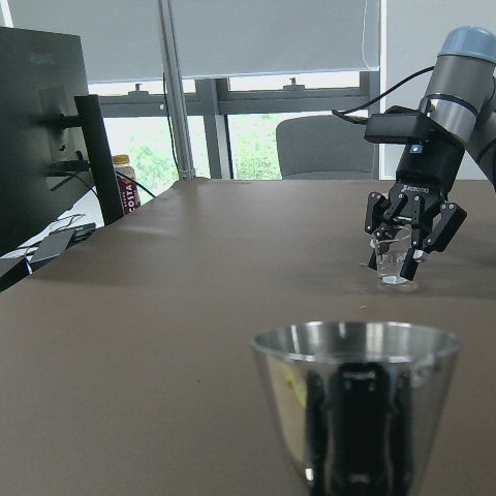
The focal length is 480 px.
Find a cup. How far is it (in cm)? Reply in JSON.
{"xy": [355, 390], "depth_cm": 14.1}
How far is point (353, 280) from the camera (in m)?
0.641
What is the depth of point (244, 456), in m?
0.367
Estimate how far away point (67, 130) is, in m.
0.913
